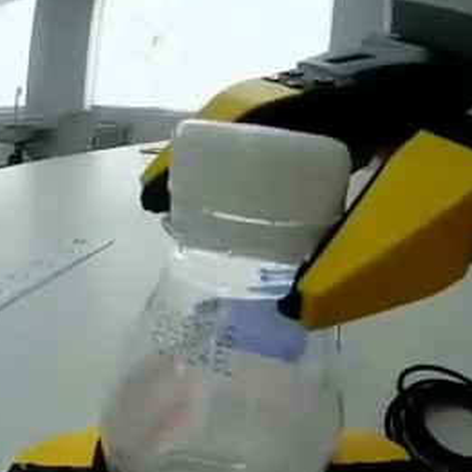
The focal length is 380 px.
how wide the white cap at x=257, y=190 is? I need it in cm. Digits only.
2.0
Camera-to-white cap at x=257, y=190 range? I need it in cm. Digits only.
5.6
